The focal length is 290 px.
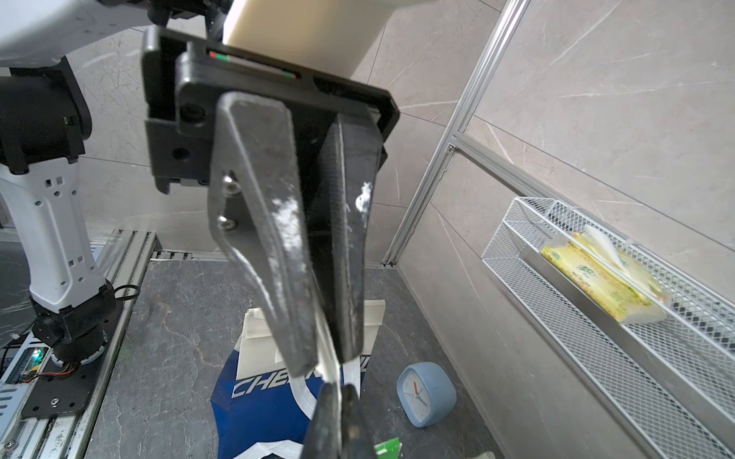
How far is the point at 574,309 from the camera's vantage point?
0.52 m

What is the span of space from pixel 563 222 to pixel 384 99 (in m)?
0.53

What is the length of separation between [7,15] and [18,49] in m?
0.04

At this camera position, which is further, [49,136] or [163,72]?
[49,136]

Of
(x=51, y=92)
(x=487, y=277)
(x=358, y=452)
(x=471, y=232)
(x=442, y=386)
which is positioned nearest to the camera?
(x=358, y=452)

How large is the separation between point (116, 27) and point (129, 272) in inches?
21.85

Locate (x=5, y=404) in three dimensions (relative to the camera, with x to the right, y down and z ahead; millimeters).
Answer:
(-501, 227, 345)

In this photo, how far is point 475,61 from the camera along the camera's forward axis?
745mm

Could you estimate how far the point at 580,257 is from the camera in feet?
1.39

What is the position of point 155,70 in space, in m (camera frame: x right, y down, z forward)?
(-0.067, -0.046, 0.084)

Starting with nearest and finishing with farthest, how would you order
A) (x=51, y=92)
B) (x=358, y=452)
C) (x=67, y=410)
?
1. (x=358, y=452)
2. (x=51, y=92)
3. (x=67, y=410)

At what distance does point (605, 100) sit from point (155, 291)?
92.0 cm

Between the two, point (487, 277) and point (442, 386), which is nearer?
point (442, 386)

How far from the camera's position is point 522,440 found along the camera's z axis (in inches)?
23.18

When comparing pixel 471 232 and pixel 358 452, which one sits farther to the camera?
pixel 471 232

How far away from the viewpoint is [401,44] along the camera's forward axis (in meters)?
0.66

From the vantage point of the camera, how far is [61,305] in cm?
33.2

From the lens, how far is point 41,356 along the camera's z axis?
395 millimetres

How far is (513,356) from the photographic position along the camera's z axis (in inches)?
24.68

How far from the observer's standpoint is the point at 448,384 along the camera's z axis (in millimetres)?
553

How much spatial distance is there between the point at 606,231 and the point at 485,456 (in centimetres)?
38.8

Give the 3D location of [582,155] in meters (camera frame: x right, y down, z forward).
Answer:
(0.383, -0.124, 0.551)

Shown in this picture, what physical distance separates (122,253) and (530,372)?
2.983 feet
